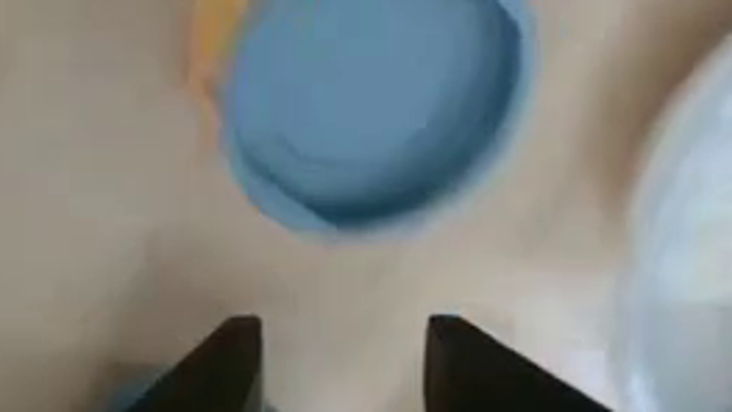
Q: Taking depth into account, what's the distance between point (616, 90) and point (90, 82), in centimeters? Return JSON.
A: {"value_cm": 15}
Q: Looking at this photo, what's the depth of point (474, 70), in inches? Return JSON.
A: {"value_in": 8}
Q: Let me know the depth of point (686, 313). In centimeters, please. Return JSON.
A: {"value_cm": 31}
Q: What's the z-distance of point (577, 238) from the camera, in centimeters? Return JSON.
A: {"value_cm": 30}
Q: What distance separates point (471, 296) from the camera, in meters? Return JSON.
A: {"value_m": 0.29}
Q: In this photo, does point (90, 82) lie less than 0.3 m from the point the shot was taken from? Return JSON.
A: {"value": true}
